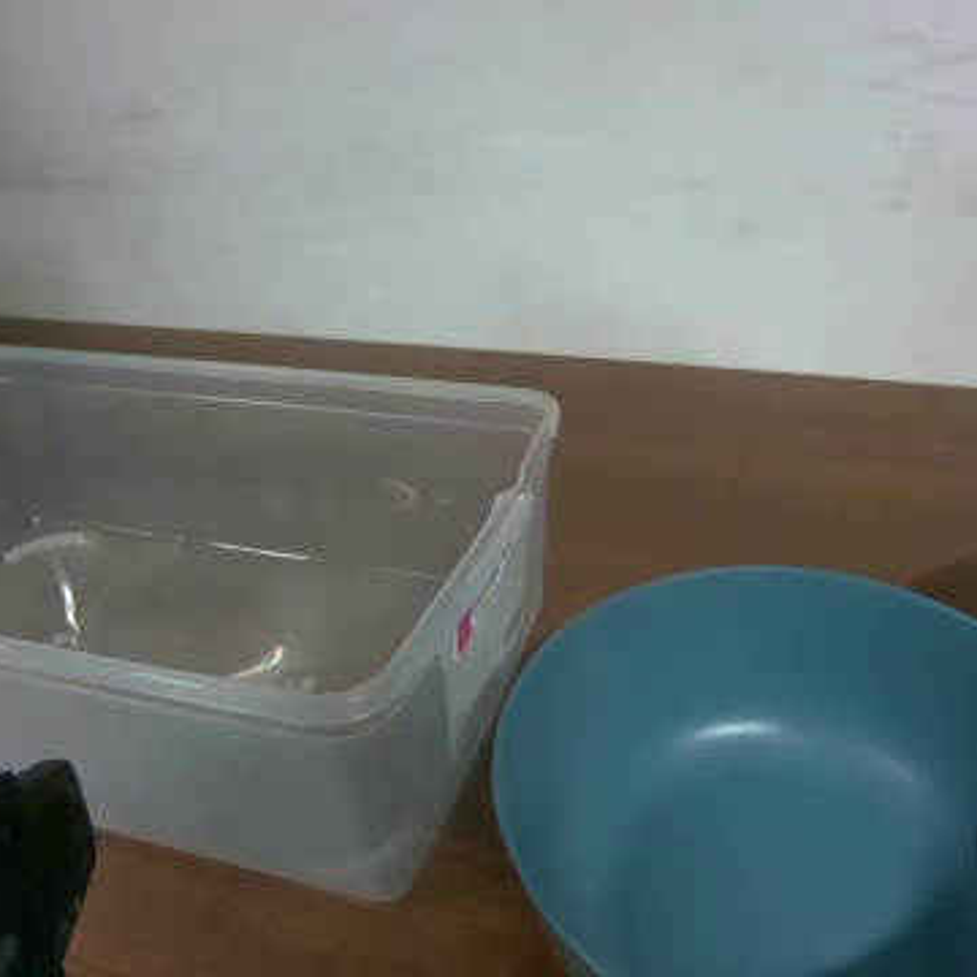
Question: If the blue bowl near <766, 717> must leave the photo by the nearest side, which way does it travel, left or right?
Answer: right

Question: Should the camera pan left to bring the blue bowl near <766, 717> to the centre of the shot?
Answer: no

